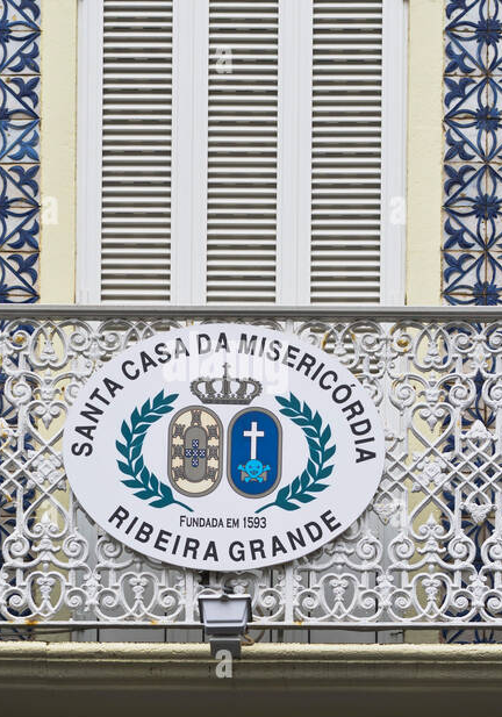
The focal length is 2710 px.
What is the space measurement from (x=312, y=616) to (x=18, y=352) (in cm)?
161

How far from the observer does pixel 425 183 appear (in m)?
12.1

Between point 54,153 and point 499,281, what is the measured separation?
2073 mm

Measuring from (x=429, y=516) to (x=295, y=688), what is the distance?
1.02 meters

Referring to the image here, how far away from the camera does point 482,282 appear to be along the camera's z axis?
1204cm

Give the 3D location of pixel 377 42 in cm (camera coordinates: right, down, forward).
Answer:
(57, -143, 1231)

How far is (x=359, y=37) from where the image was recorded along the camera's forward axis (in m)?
12.3

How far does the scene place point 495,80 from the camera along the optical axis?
12205 millimetres

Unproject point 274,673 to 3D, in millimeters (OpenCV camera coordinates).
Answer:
(94, 1241, 10641)

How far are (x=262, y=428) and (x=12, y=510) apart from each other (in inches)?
58.0

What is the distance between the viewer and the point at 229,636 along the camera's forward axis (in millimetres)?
10502

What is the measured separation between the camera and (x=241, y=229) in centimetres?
1218

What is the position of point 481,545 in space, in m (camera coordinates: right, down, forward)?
(0.93, 0.75, 10.90)

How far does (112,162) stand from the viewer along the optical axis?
12.2 meters

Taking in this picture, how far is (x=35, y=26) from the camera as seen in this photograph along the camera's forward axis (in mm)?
12284

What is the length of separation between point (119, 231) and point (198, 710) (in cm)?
233

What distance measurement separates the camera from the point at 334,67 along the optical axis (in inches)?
484

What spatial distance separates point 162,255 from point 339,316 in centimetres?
150
